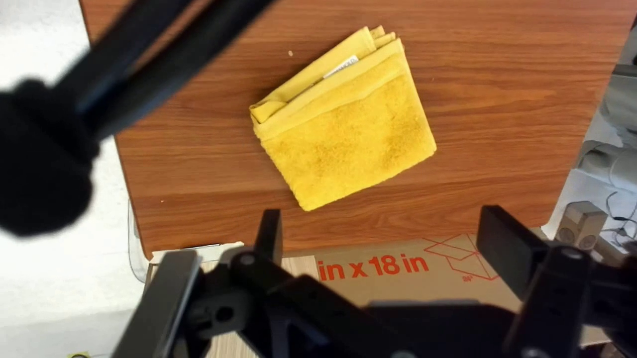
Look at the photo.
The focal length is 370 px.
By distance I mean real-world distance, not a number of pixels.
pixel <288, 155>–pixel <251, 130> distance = 2.2 in.
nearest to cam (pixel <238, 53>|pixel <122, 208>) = Pixel <238, 53>.
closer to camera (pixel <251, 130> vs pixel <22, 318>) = Pixel <251, 130>.
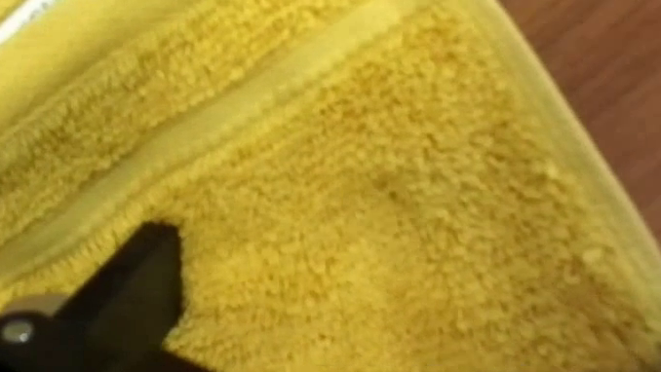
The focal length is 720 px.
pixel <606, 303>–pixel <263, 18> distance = 3.4 in.
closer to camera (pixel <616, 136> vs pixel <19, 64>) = Pixel <19, 64>.
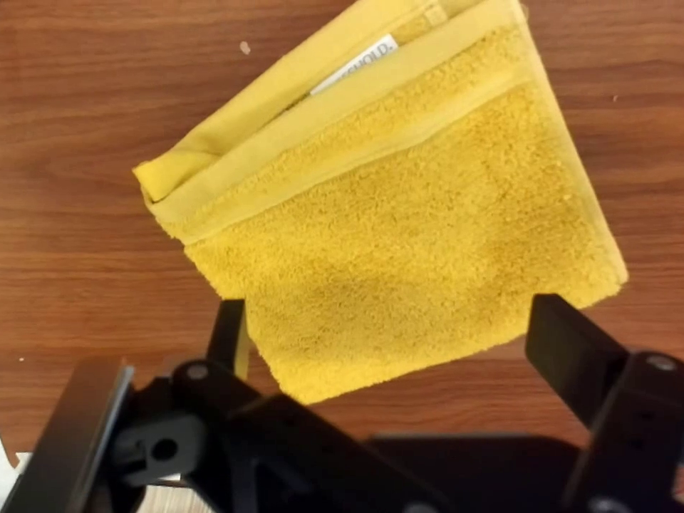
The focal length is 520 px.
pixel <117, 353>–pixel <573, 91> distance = 11.9 in.
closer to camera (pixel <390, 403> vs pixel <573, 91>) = Pixel <573, 91>.
